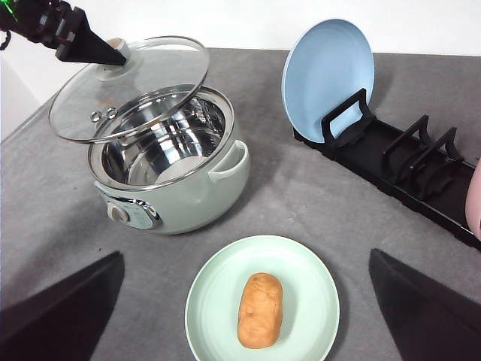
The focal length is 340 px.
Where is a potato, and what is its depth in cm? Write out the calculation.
Pixel: (261, 310)
Edge pixels: (238, 310), (282, 311)
Size in pixels = √((282 − 238)² + (311 − 310)²) = 44 px
Actual size ≈ 5.3 cm
Depth = focal length × actual size ÷ size in pixels = 340 × 5.3 ÷ 44 = 41.0 cm
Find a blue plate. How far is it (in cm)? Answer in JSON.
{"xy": [328, 71], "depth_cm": 59.0}
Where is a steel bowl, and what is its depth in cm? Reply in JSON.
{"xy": [161, 147], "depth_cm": 63.3}
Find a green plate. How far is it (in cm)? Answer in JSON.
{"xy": [316, 301], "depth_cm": 44.5}
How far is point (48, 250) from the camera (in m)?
0.600
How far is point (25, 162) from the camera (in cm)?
78.2
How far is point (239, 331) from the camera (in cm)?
40.0
